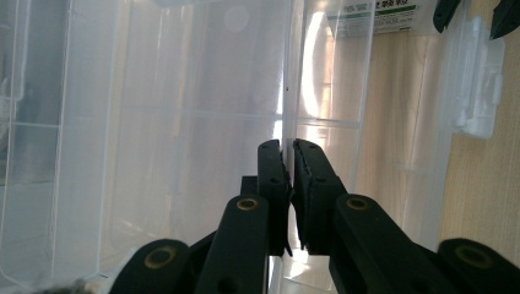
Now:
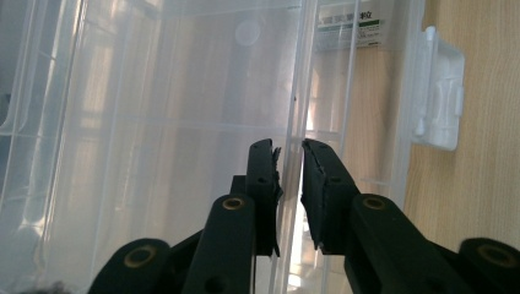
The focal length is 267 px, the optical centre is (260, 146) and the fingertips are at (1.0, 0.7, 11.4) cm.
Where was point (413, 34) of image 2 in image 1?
[458, 24]
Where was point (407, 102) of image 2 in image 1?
[449, 93]
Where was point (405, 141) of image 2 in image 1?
[445, 132]
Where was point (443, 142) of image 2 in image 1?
[478, 132]
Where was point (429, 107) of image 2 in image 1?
[472, 98]
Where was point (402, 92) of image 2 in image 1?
[443, 83]
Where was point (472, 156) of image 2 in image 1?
[503, 142]
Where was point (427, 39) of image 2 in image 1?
[473, 30]
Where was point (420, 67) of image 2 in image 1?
[463, 58]
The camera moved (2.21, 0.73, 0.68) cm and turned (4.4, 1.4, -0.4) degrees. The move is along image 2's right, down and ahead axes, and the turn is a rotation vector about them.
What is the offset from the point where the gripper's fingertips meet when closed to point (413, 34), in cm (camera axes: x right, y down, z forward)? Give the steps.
Match in image 1: (458, 24)
Lens distortion: small
Without the rotation = (458, 24) rotated by (-4.4, -1.4, 0.4) degrees = (443, 51)
Shift in x = 443 - 413 = 30 px
Pixels from centre = 443 - 260 = 183 px
Depth = (focal length * move right - pixels from centre * move ahead) / shift = (267 * 2.21 - 183 * 0.68) / 30 = (590.07 - 124.44) / 30 = 465.63 / 30 = 15.5 cm
Right of the camera ≈ 9.0 cm
Down from the camera ≈ -6.6 cm
From the fingertips = (right, down, depth) - fingertips = (9.0, -6.6, 15.5) - (1.0, 0.7, 11.4) = (8.0, -7.3, 4.1) cm
Between the fingers? no
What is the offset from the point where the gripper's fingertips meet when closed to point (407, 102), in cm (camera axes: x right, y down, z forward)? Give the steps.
Match in image 1: (449, 93)
Lens distortion: small
Without the rotation = (449, 93) rotated by (-4.4, -1.4, 0.4) degrees = (438, 116)
Shift in x = 438 - 407 = 31 px
Pixels from centre = 438 - 260 = 178 px
Depth = (focal length * move right - pixels from centre * move ahead) / shift = (267 * 2.21 - 178 * 0.68) / 31 = (590.07 - 121.04) / 31 = 469.03 / 31 = 15.1 cm
Right of the camera = (x - centre x) * depth / focal length = (407 - 260) * 15.1 / 267 = 8.3 cm
Down from the camera = (y - centre y) * depth / focal length = (102 - 146) * 15.1 / 267 = -2.5 cm
From the fingertips = (right, down, depth) - fingertips = (8.3, -2.5, 15.1) - (1.0, 0.7, 11.4) = (7.3, -3.2, 3.7) cm
Between the fingers? no
